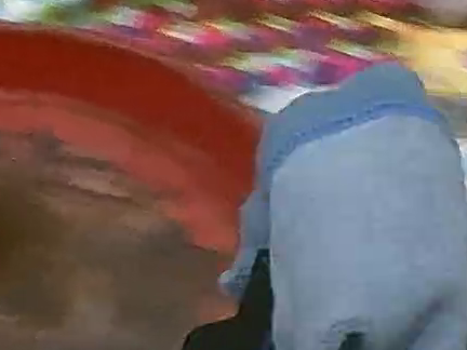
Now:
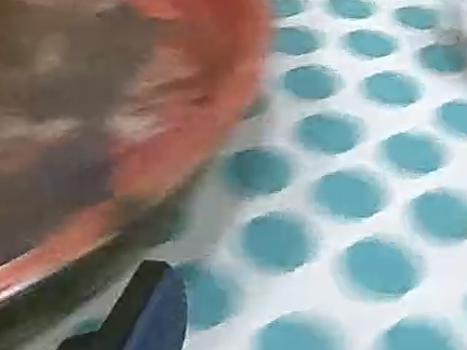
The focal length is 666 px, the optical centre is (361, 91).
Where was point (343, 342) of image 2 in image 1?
out of view
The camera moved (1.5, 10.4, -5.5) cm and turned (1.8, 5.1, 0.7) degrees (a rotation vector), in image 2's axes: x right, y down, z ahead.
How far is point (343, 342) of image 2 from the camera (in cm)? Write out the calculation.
In image 1: out of view, so can't triangulate
Estimated depth ~ 17.6 cm
